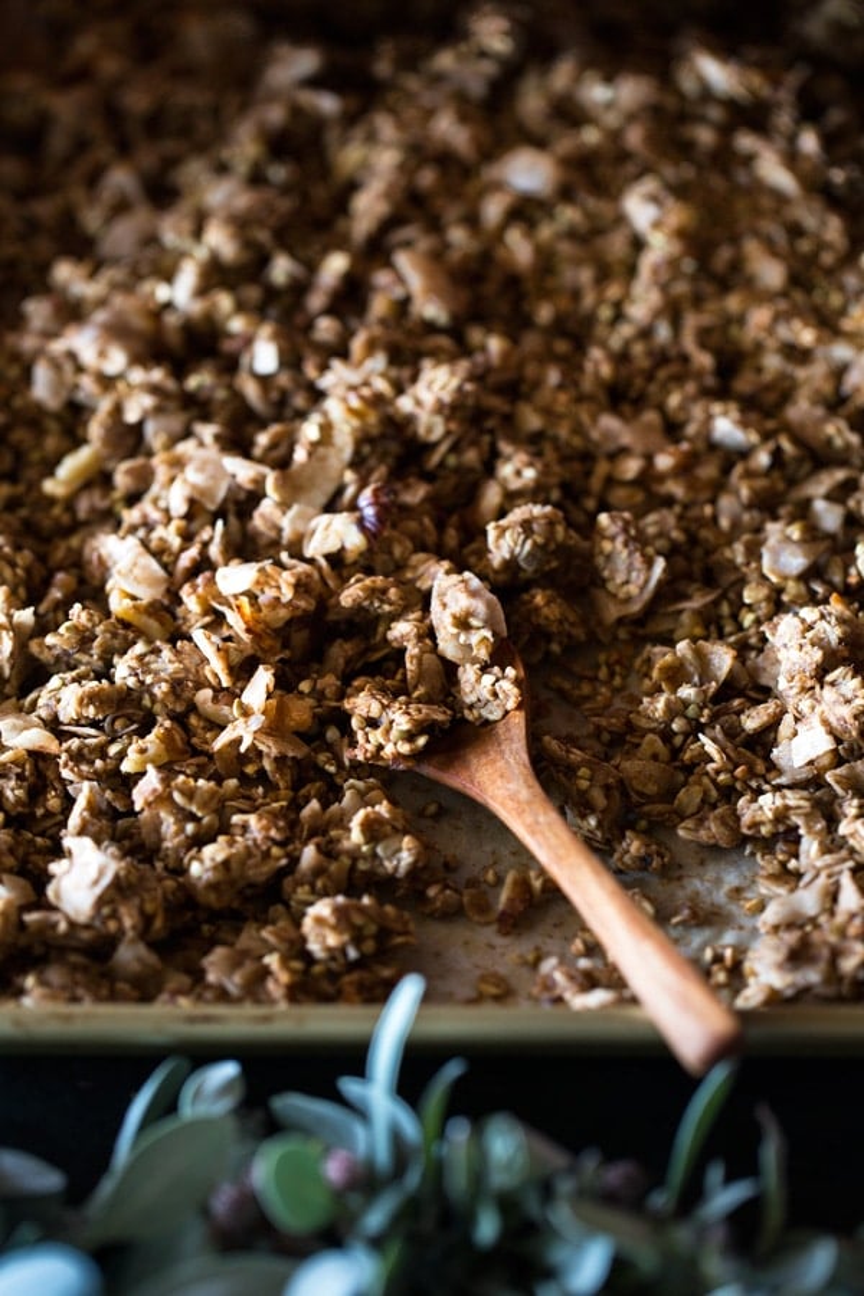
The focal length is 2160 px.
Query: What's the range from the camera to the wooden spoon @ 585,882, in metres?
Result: around 0.492 metres
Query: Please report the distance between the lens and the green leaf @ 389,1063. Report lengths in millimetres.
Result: around 444 millimetres
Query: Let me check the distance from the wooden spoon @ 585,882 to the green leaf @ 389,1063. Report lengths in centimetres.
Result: around 7.3 centimetres
